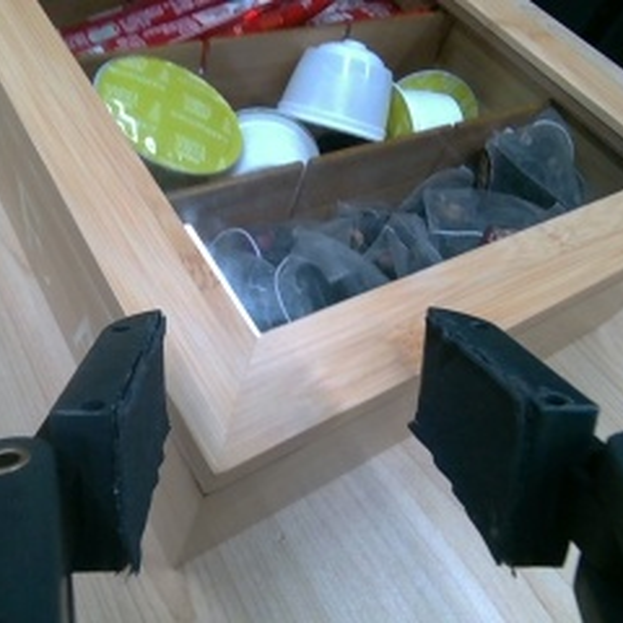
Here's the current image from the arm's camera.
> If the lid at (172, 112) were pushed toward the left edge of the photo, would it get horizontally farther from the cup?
yes
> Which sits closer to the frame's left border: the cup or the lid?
the lid
